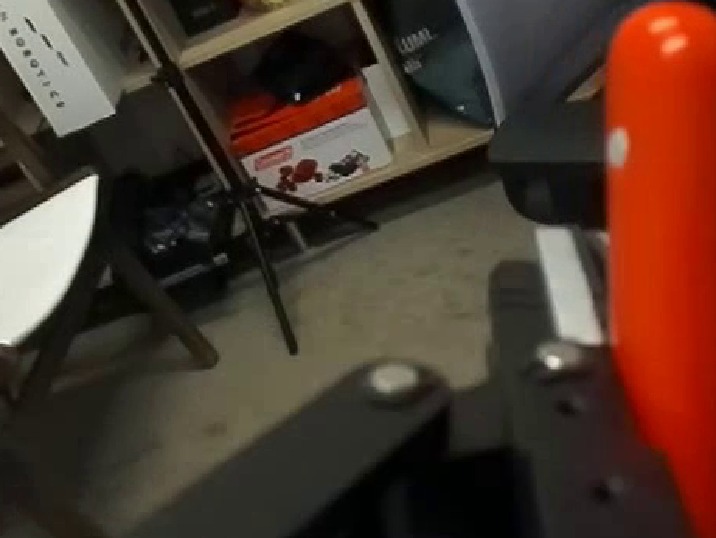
The surface at (x=264, y=76) is at a depth of 2.41 m.
The surface at (x=285, y=429) lies at roughly 0.11 m from the camera.
Comparing the surface at (x=156, y=104) with the surface at (x=575, y=507), the nearer to the camera is the surface at (x=575, y=507).
In the depth comparison of the surface at (x=56, y=0) and the surface at (x=38, y=347), the closer one is the surface at (x=38, y=347).
From the lens, the surface at (x=277, y=373) is about 2.13 m away.
The segment joining the surface at (x=575, y=507) and the surface at (x=56, y=0) has a length of 2.05 m.
